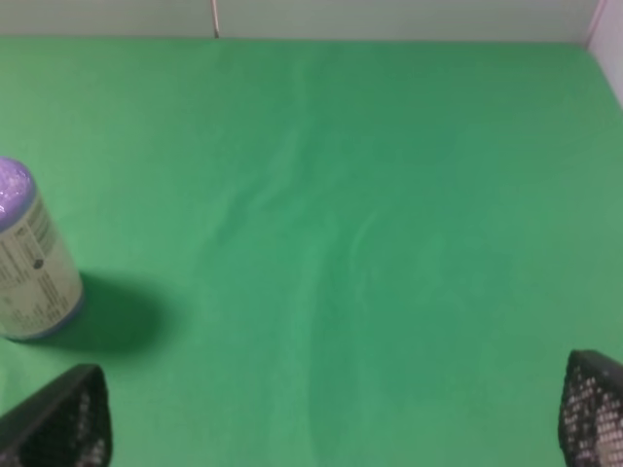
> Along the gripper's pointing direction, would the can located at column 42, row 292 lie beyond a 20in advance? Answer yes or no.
no
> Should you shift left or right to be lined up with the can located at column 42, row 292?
I'm going with left.
